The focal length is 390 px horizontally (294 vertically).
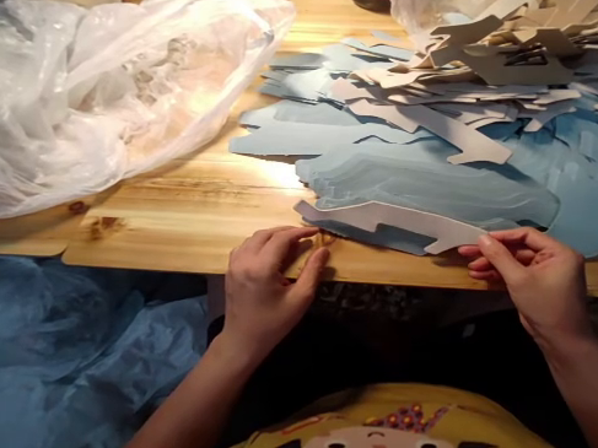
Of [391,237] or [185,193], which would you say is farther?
[185,193]

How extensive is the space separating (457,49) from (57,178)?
444 millimetres

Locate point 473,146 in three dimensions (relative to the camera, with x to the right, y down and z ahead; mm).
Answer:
(169, -99, 347)

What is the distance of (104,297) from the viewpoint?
927 millimetres

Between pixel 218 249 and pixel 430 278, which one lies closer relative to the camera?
pixel 430 278

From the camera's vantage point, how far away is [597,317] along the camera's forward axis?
763 mm

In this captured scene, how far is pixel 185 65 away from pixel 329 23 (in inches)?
9.75

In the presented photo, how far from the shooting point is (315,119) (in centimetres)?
41.9

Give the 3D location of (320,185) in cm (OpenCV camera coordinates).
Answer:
(2.2, -5.2, 38.9)

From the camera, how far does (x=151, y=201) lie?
438 millimetres

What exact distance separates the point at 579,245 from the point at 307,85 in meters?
0.375

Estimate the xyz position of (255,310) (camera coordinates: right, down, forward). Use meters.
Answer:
(-0.031, 0.086, 0.323)

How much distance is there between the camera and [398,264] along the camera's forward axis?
378 mm

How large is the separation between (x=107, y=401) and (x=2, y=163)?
772 millimetres

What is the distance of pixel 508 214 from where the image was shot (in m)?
0.355

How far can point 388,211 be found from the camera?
1.167 ft

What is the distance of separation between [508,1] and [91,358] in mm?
1168

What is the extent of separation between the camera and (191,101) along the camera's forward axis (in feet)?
1.543

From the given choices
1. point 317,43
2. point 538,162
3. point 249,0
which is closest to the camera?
point 538,162

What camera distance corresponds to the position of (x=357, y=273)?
37.5 centimetres

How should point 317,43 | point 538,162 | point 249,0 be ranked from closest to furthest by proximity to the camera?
point 538,162
point 249,0
point 317,43

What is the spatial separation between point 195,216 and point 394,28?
456mm

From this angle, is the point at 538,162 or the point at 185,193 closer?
the point at 538,162
